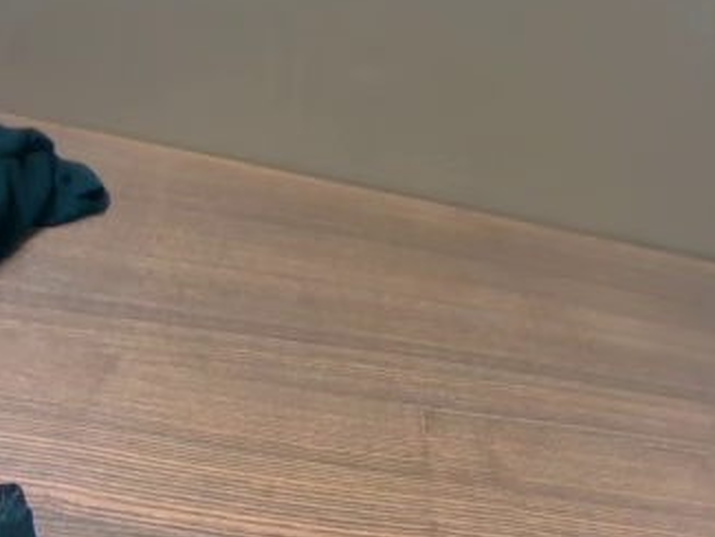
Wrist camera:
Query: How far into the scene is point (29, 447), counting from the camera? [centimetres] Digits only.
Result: 31.0
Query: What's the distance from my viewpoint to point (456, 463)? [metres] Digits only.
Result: 0.360
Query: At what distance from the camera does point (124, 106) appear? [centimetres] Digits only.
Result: 58.9
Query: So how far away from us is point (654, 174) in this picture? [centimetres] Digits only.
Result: 61.8
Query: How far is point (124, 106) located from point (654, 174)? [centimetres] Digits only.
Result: 45.5
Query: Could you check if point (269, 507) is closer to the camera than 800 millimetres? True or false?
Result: true
